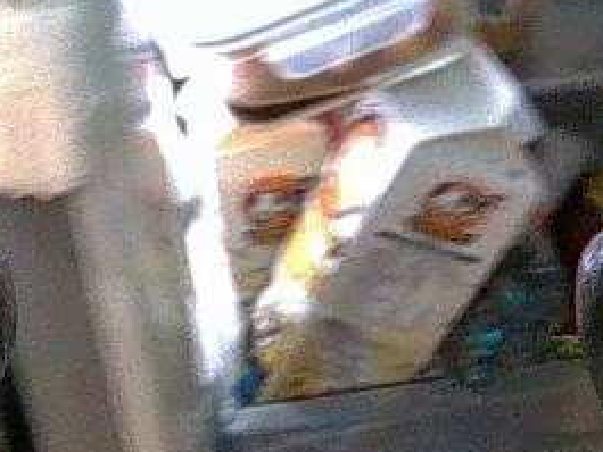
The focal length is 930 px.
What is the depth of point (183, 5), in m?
0.377
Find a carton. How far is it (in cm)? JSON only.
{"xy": [426, 196], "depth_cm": 39.9}
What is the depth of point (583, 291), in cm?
10.0
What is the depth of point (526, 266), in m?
0.450
